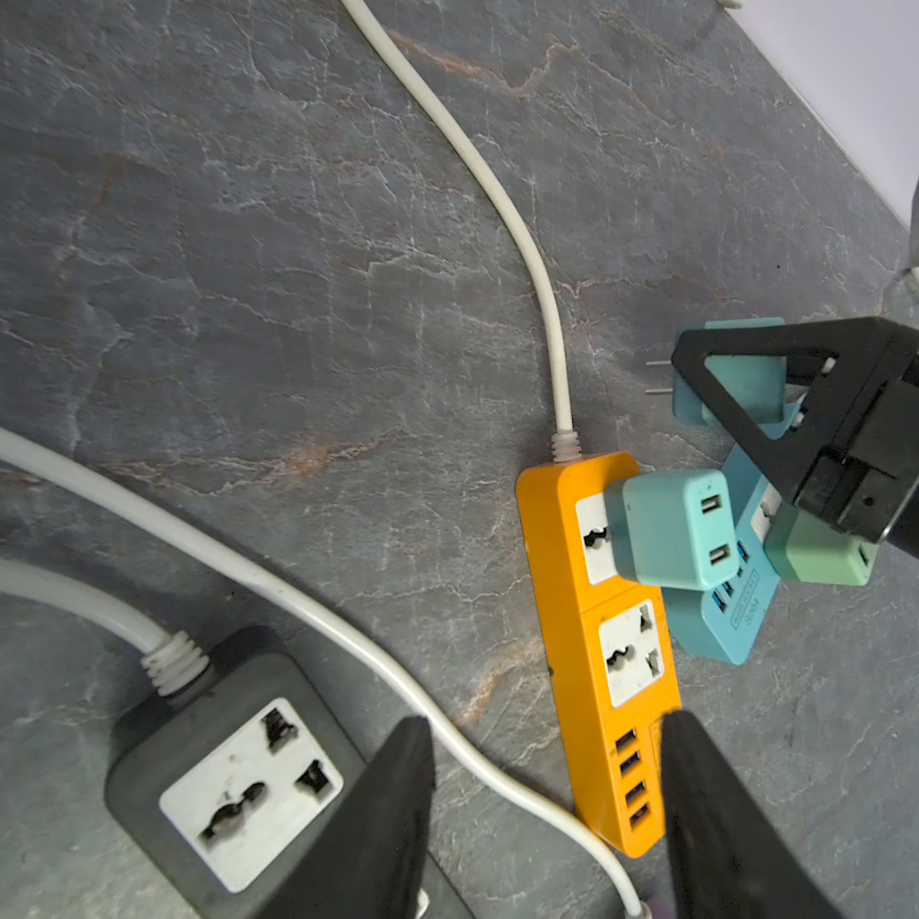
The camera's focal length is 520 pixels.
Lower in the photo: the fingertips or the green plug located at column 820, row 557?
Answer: The fingertips
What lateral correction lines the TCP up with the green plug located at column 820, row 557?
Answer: Right 14.8 cm
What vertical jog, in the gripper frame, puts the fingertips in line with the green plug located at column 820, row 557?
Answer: Down 7.6 cm
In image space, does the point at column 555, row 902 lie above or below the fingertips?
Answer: Below
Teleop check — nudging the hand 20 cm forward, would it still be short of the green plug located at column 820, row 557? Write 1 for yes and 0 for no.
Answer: 0
